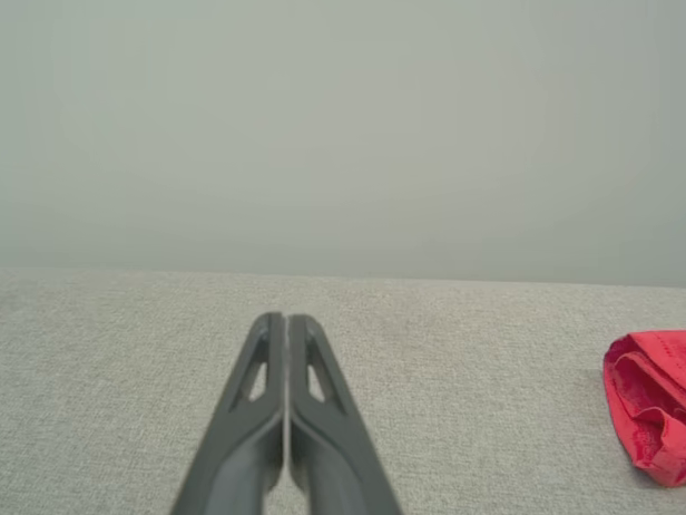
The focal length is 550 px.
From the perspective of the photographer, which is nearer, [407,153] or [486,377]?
[486,377]

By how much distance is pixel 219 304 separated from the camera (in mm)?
433

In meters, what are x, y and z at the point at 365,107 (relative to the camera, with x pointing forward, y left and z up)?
(0.665, -0.025, 0.177)

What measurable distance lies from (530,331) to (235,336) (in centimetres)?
21.4

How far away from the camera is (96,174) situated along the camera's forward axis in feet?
2.360

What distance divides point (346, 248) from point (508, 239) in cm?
20.2

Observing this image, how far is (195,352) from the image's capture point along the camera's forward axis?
1.205ft

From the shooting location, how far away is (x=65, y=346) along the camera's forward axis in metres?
0.371

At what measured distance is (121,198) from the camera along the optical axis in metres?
0.733

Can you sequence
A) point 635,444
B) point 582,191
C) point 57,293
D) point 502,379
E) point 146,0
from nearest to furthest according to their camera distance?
point 635,444
point 502,379
point 57,293
point 146,0
point 582,191

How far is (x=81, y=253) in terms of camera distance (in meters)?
0.774

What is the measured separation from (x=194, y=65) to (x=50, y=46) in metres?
0.190

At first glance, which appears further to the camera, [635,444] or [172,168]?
[172,168]

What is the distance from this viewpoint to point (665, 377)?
1.031 feet

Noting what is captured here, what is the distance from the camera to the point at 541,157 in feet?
2.232

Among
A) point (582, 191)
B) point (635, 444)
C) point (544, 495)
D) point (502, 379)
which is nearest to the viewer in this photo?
point (544, 495)

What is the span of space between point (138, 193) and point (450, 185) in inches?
16.21

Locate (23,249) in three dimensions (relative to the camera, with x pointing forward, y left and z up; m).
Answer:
(0.781, 0.489, 0.014)

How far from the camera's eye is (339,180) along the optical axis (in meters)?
0.703

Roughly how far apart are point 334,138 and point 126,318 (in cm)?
36.8

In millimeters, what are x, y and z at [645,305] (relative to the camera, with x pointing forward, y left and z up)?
(471, -240, -40)

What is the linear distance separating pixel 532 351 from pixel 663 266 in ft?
1.429

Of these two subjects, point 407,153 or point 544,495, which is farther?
point 407,153
